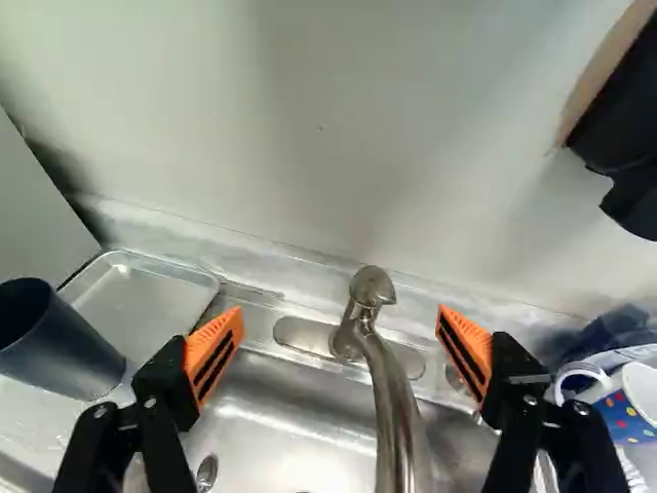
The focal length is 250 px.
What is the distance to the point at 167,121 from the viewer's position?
1.041ft

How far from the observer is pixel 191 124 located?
31.3 cm

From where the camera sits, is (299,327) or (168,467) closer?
(168,467)

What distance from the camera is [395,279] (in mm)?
419

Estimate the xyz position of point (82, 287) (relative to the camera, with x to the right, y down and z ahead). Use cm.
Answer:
(-44.3, 5.4, 41.8)

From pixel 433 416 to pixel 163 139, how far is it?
595mm

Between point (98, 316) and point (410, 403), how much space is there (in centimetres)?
50.0

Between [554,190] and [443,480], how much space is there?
0.515 m

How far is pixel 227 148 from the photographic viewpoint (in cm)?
32.6

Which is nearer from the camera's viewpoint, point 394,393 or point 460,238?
point 394,393

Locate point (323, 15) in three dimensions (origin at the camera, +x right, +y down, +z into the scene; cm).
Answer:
(-1.2, -21.2, 21.3)

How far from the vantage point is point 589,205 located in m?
0.280

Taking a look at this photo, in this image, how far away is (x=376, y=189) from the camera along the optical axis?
1.061 ft

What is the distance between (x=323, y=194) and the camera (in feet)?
1.137

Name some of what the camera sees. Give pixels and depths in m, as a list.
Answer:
- tray (155, 298): 0.435 m

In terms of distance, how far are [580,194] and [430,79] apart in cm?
21.6

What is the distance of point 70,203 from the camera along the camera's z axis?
443 millimetres

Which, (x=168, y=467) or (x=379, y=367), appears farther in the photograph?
(x=379, y=367)
